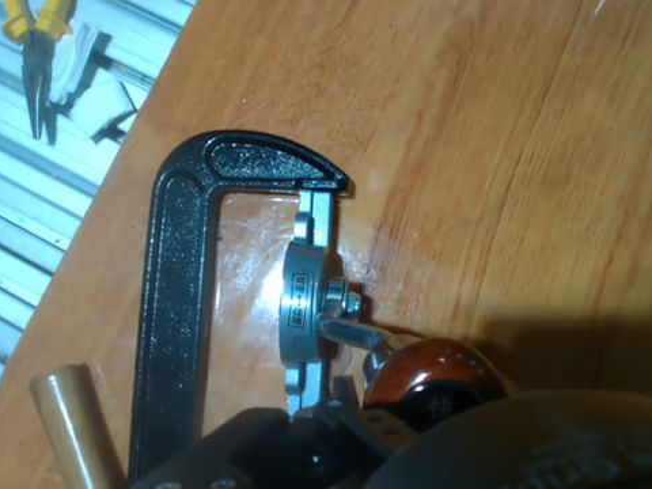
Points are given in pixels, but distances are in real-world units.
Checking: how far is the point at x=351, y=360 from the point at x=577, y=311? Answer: approx. 154 mm
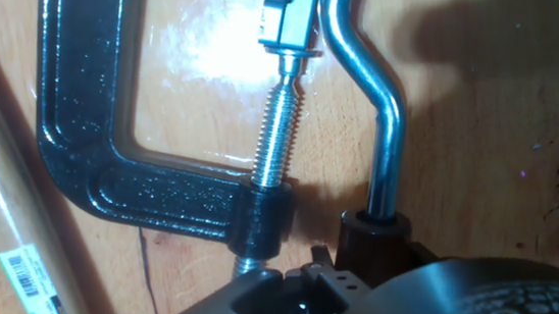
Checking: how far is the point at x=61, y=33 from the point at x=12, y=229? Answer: approx. 101 mm
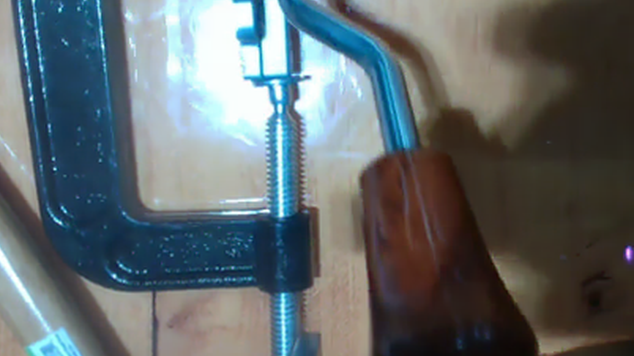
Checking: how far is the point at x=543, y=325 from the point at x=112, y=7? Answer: approx. 269 mm
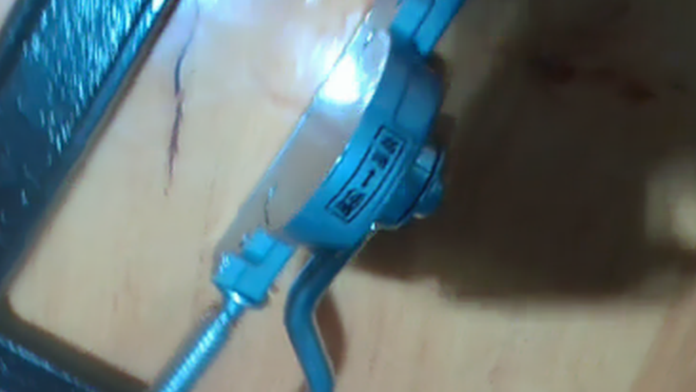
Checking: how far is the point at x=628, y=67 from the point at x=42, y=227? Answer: approx. 235 mm
